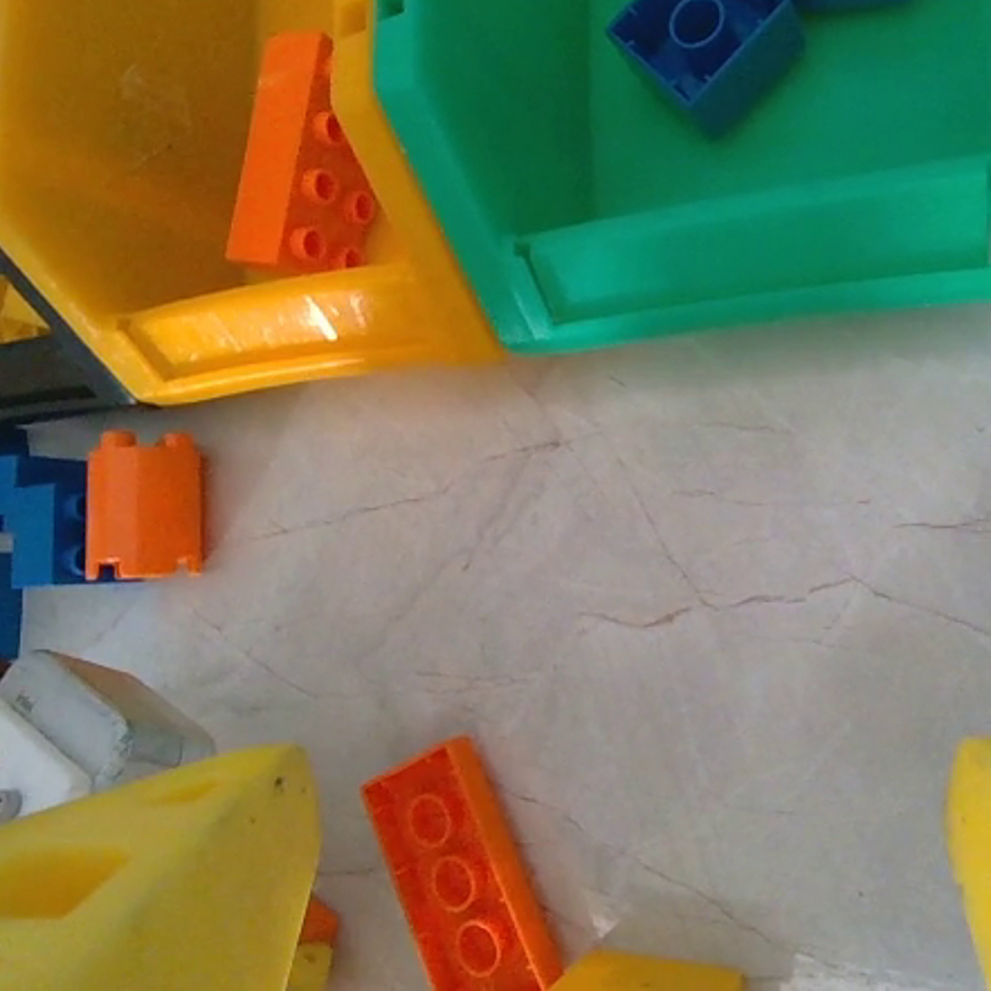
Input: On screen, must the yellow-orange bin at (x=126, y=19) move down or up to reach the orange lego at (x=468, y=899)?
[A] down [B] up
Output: A
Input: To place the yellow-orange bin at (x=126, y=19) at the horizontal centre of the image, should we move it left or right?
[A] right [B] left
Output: A
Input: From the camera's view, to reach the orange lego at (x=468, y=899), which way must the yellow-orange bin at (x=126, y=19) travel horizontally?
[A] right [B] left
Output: A
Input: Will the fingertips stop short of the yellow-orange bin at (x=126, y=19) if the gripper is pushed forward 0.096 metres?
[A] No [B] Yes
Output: B
